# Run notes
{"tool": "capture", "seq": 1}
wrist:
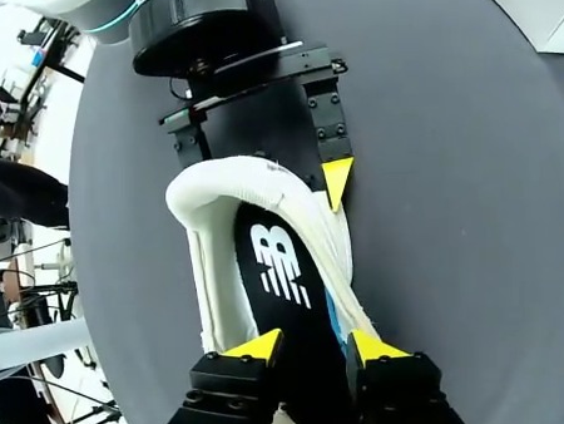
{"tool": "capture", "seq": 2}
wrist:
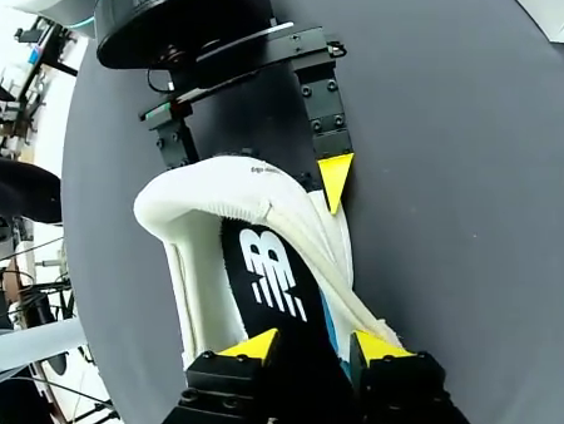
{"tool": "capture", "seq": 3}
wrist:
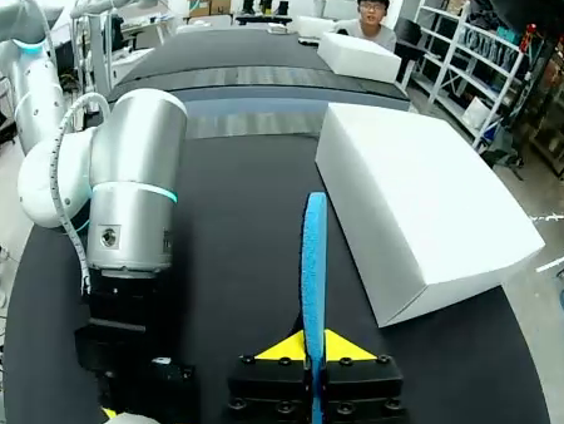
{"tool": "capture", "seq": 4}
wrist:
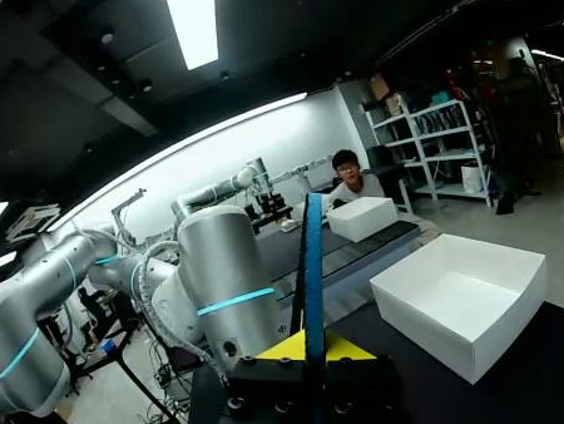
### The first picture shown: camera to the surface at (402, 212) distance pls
0.182 m

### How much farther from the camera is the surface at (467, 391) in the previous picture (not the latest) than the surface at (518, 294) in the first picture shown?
0.107 m

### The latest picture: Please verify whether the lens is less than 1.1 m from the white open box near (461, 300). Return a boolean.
true

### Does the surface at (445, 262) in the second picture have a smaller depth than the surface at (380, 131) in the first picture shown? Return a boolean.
true

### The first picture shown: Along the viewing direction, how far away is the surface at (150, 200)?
0.261 m

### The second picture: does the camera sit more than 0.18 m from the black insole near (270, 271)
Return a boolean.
false

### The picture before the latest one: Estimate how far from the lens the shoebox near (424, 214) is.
0.285 m

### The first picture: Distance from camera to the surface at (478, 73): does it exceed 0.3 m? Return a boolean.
false

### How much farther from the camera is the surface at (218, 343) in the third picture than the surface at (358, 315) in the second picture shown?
0.197 m

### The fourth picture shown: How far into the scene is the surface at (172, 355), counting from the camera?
1.633 m

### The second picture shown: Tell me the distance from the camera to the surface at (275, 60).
0.121 m

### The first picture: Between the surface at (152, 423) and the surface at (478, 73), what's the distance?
0.561 m

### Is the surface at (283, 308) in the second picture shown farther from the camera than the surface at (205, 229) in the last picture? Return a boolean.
false

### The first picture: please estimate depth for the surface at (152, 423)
0.243 m

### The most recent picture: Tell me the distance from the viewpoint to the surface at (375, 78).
4.105 m

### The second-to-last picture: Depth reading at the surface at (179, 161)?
0.280 m

